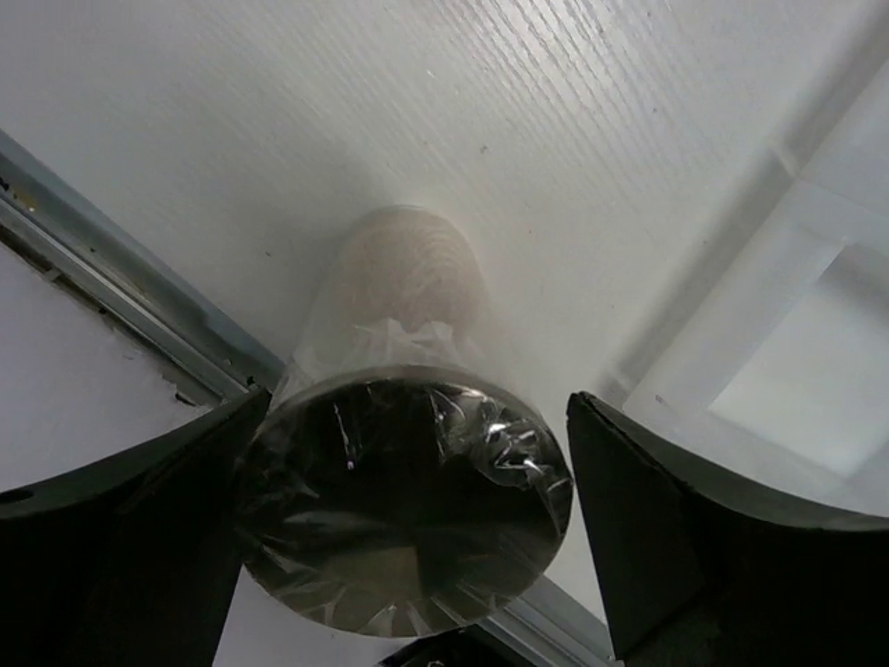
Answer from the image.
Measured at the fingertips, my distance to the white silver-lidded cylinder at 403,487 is 5.2 cm.
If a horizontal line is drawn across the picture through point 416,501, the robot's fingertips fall above it.
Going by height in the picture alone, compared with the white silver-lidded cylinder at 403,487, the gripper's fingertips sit higher.
